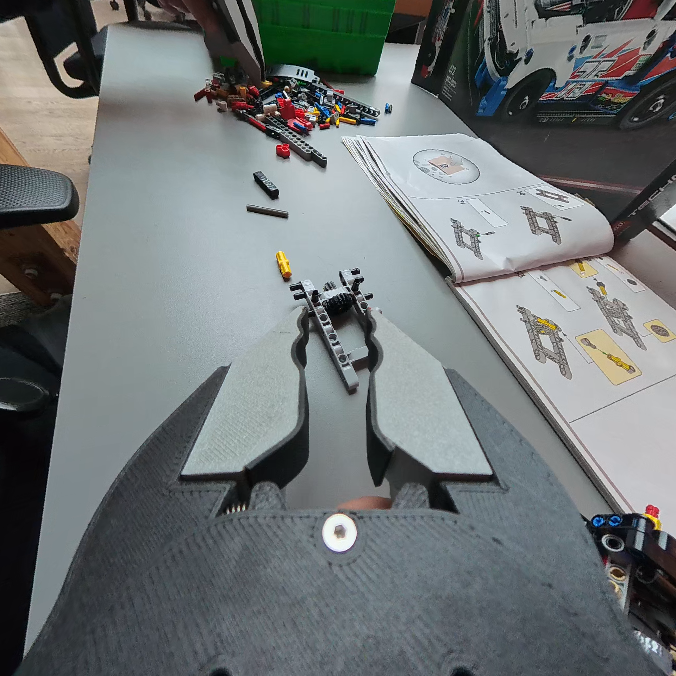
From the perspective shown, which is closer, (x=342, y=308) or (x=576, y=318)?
(x=342, y=308)

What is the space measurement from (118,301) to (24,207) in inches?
6.56

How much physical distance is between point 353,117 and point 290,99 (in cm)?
9.1

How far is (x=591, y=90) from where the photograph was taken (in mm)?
286

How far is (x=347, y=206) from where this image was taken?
292 millimetres

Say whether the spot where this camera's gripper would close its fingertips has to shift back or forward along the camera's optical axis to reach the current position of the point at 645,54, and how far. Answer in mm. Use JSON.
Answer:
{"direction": "forward", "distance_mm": 94}

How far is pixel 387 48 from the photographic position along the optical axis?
24.38 inches

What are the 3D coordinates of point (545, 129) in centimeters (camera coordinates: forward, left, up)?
(33.4, -24.4, 24.6)

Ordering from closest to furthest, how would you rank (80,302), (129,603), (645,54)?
(129,603)
(80,302)
(645,54)

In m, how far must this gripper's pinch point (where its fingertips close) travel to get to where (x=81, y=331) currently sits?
0.168

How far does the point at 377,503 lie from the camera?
15.0 cm

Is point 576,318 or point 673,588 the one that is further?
point 576,318

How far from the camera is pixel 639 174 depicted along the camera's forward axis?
260 mm

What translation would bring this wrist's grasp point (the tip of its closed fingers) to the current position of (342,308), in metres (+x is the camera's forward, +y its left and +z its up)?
(0.052, -0.004, 0.007)

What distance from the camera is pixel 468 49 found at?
417 mm

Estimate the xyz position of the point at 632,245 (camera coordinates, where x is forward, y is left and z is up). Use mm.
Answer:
(315, -326, 103)

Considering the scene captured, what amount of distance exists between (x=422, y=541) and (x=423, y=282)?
22.2cm

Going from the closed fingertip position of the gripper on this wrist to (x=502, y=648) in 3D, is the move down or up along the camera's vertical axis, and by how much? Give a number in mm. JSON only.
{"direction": "down", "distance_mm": 56}

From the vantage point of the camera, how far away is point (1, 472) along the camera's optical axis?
15.4cm

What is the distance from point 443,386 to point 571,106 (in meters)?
0.407

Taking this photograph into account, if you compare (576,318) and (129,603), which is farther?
(576,318)

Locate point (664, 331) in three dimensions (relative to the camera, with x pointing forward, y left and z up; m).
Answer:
(0.241, -0.278, 0.005)

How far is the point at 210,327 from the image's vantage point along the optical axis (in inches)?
7.71

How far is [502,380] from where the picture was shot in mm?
202

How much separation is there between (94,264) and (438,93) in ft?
1.908

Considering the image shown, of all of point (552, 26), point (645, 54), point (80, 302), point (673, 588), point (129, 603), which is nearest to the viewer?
point (129, 603)

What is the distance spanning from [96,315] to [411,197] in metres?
0.297
